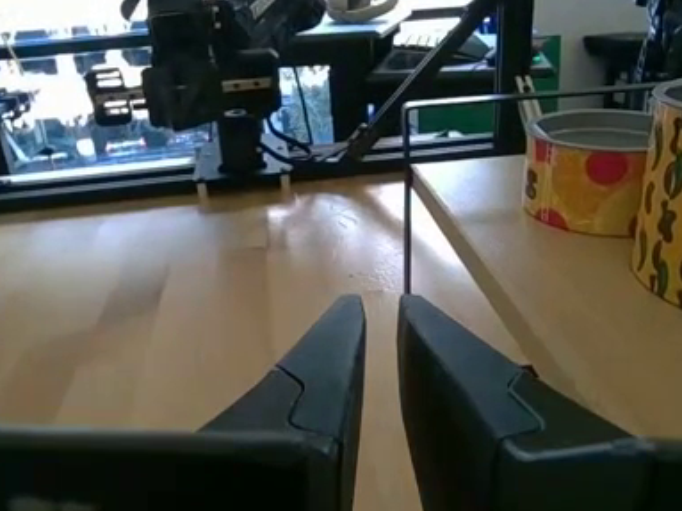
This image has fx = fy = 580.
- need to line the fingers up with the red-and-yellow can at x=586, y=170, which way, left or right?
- Right.
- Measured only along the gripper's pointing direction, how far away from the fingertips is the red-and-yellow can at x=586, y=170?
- Around 0.111 m.
